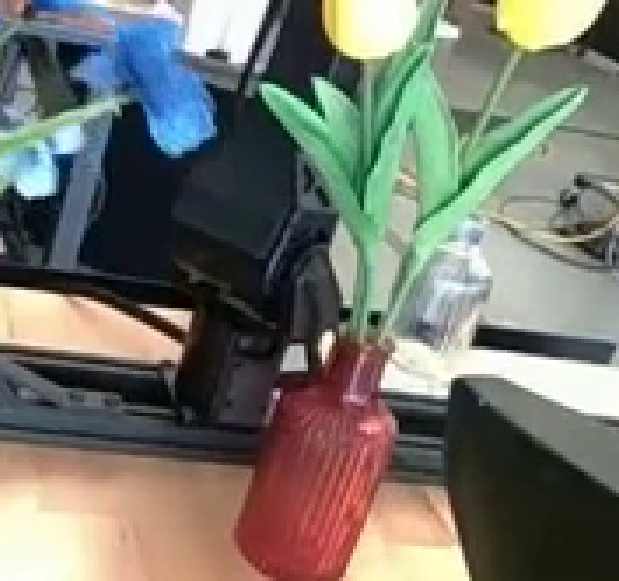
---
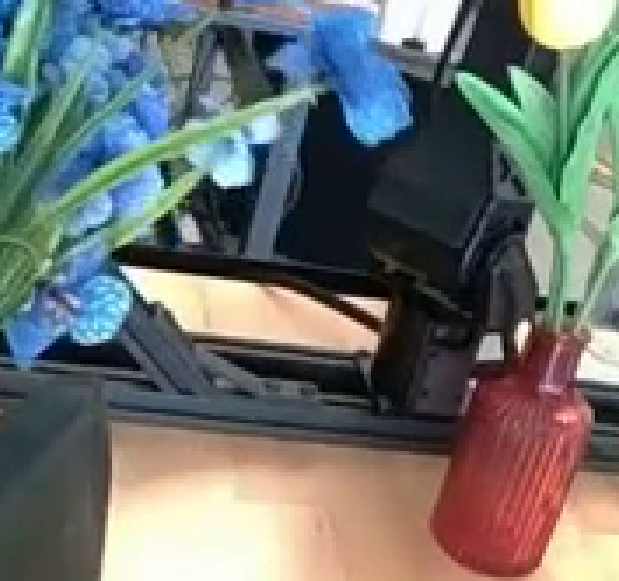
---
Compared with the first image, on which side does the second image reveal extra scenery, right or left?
left
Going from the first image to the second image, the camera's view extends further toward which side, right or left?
left
